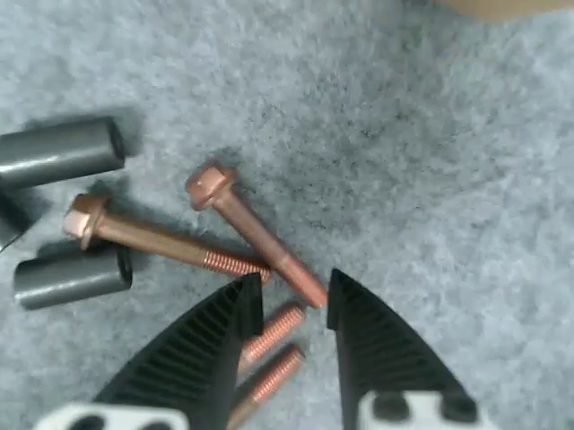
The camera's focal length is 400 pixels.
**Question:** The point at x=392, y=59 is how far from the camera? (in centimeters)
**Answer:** The depth is 15.5 centimeters.

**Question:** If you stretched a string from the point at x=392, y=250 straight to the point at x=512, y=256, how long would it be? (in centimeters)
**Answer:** It's about 6.1 centimeters.

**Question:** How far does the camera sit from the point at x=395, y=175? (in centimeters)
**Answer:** Depth: 16.7 centimeters.

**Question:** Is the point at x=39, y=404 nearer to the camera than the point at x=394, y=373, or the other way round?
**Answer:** The point at x=394, y=373 is the nearer one.

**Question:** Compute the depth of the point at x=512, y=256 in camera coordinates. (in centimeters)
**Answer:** The depth is 18.9 centimeters.

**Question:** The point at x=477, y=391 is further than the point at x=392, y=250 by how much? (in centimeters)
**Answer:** Looks like 3.0 centimeters.

